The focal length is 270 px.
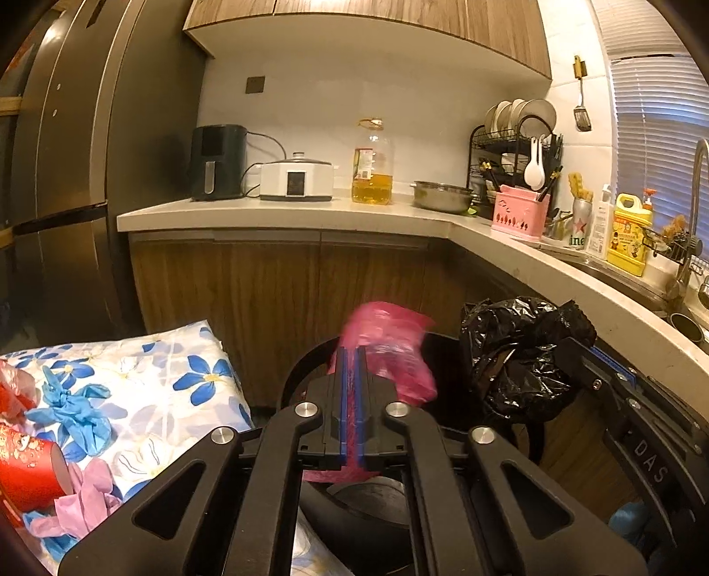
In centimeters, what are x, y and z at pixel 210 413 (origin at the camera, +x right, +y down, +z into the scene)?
(-15.8, 13.8, 25.2)

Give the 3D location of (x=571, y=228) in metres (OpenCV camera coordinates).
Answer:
(0.769, -0.215, 0.717)

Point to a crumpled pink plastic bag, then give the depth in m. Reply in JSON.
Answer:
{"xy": [390, 350], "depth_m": 0.137}

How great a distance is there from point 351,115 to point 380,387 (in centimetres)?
124.5

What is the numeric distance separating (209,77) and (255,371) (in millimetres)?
1326

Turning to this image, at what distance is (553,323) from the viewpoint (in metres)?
0.128

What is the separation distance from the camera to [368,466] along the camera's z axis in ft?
0.218

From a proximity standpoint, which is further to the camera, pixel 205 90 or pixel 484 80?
pixel 484 80

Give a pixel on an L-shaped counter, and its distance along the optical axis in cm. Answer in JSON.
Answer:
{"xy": [309, 212], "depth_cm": 64.8}

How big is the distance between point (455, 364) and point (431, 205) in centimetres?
85.6

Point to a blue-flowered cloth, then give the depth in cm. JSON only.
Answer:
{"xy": [177, 398], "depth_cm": 25.7}

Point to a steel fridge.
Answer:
(67,177)

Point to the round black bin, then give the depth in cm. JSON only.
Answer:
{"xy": [292, 376], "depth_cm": 21.7}

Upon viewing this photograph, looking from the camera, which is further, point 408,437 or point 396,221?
point 396,221

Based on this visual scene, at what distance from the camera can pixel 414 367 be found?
14.3cm

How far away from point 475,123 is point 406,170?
0.462m

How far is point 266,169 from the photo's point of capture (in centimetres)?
84.1

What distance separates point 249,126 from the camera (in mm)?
1001

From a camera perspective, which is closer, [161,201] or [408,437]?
[408,437]

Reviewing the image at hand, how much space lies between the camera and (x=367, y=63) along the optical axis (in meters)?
0.942

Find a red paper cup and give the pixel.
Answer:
(27, 461)

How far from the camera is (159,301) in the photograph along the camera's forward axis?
0.703 m

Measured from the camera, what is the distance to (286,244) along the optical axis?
0.686m
